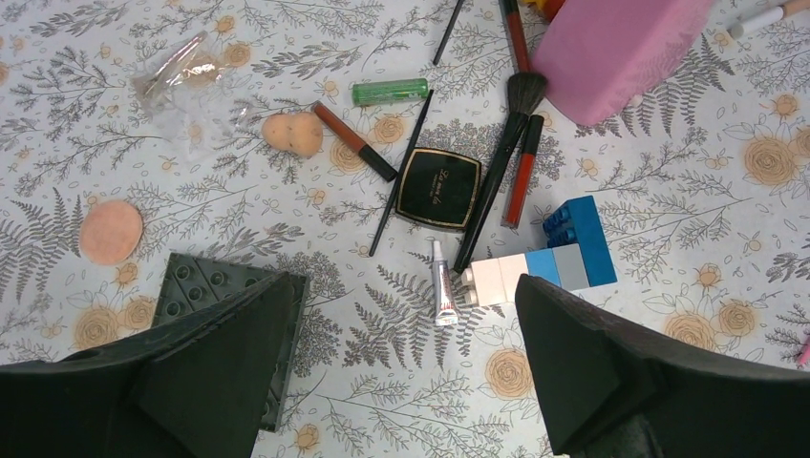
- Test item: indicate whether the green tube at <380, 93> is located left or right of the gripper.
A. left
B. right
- A. left
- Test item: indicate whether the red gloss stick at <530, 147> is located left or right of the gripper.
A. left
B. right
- B. right
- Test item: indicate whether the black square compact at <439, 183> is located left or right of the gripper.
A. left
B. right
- B. right
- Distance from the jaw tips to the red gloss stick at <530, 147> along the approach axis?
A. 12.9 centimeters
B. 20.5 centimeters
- B. 20.5 centimeters
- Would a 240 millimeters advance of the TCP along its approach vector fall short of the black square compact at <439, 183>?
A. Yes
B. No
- B. No
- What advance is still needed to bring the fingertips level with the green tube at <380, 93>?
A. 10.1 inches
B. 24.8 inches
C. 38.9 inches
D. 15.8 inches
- A. 10.1 inches
